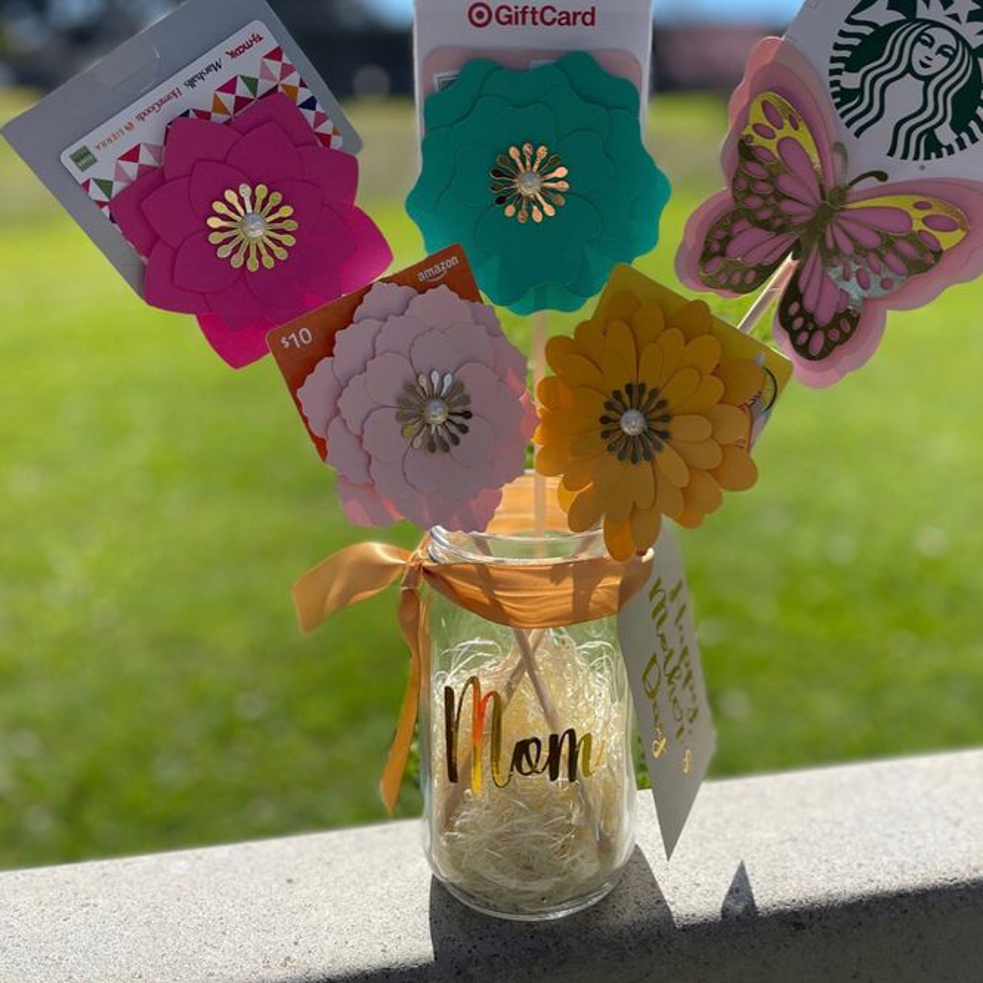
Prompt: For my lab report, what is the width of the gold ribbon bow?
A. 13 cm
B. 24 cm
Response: A

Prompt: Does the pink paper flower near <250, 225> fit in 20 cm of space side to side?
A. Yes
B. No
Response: A

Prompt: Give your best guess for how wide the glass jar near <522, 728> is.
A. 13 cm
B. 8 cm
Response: B

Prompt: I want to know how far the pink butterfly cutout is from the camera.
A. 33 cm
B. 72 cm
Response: B

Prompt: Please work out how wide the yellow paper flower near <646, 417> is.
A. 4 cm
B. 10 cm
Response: B

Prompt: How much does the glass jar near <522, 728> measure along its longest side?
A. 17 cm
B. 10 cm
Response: A

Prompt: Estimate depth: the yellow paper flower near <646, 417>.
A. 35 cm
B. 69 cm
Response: B

